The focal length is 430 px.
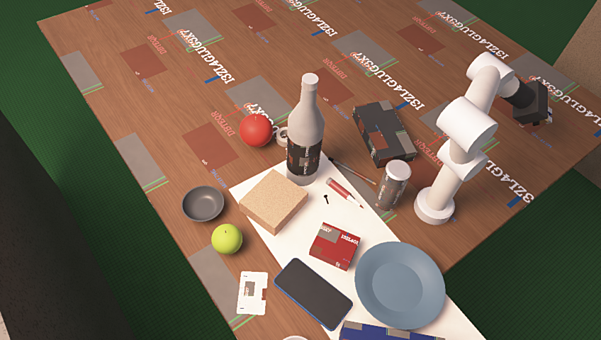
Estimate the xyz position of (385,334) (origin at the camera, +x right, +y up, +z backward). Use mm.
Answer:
(146, -284, -743)

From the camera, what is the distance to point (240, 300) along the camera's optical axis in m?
0.847

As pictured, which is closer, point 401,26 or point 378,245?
point 378,245

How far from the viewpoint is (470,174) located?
2.678ft

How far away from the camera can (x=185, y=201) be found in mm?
951

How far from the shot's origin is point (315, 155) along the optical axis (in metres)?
0.927

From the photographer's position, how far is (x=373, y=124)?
42.61 inches

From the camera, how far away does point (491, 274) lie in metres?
1.695

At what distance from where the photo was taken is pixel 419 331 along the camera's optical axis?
82.9cm

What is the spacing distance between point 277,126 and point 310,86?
34.3 cm

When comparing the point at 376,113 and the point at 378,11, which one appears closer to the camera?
the point at 376,113

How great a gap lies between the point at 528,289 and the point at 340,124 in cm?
110.9

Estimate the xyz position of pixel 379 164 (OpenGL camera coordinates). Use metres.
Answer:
(0.190, 0.013, -1.038)

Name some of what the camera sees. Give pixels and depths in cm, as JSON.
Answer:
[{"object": "phone", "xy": [313, 294], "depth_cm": 85.3}, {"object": "can", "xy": [392, 185], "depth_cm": 89.4}, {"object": "plate", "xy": [400, 285], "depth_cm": 87.7}, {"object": "card", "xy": [252, 293], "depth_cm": 85.7}]

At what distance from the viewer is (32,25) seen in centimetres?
243.0

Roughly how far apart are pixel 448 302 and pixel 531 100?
1.581ft

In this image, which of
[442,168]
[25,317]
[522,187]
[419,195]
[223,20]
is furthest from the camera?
[223,20]

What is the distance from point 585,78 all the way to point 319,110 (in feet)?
4.898
